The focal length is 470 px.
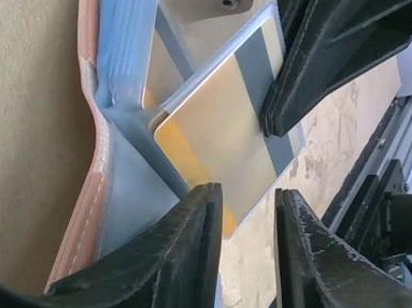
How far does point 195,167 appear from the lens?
152 millimetres

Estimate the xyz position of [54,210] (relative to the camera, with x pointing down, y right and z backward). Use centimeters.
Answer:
(1.9, -5.3, -17.6)

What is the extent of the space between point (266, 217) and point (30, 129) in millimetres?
169

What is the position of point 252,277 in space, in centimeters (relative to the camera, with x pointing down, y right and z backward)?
(7.3, 2.8, -28.0)

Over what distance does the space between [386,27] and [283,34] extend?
0.06m

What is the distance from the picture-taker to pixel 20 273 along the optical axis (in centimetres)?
16.5

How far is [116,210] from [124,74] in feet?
0.14

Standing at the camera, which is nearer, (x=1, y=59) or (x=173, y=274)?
(x=173, y=274)

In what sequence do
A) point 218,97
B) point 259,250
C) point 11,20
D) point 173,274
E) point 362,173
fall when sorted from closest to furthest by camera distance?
point 173,274 → point 218,97 → point 11,20 → point 259,250 → point 362,173

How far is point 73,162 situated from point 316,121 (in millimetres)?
240

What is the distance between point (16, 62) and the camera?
0.17 m

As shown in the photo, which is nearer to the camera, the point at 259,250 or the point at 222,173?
the point at 222,173

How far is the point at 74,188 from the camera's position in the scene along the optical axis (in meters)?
0.18

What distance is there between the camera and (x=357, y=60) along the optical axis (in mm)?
182

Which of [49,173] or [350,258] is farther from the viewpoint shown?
[49,173]

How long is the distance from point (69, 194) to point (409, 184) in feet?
1.71

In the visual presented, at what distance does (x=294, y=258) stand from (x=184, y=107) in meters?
0.06

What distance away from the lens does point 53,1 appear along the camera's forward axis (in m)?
0.18

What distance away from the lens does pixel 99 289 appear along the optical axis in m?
0.07

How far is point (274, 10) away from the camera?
148 millimetres

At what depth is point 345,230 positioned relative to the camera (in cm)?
40.3

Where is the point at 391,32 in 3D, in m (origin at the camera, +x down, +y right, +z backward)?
(-0.051, 0.079, -0.185)

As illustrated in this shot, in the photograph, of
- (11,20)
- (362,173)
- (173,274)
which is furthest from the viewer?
(362,173)
